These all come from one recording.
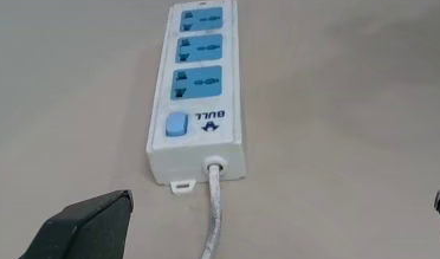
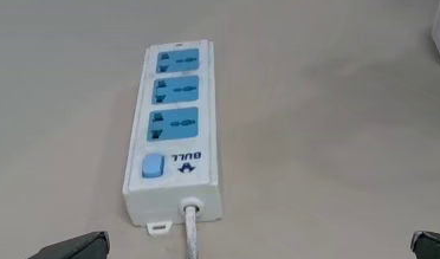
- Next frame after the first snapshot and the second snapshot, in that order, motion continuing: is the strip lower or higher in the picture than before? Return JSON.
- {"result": "lower"}
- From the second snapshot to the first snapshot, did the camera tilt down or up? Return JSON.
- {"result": "down"}
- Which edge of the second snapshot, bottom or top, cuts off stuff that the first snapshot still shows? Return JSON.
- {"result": "bottom"}
